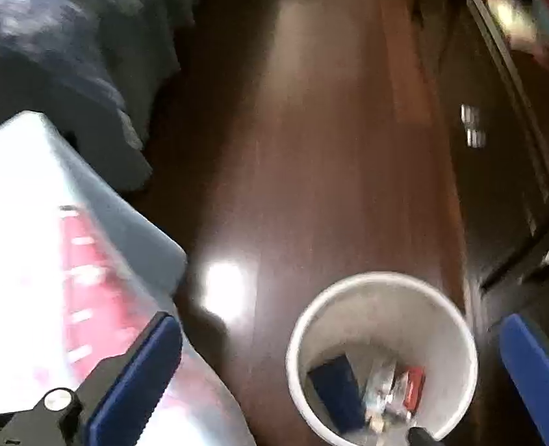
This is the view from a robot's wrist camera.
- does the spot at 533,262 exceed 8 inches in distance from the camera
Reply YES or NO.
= YES
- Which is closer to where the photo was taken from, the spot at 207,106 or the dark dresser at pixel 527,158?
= dark dresser at pixel 527,158
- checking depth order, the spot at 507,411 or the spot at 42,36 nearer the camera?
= spot at 42,36
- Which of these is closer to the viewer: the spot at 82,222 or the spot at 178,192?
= spot at 82,222
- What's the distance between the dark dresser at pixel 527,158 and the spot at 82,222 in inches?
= 21.9
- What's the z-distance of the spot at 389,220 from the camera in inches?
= 31.9
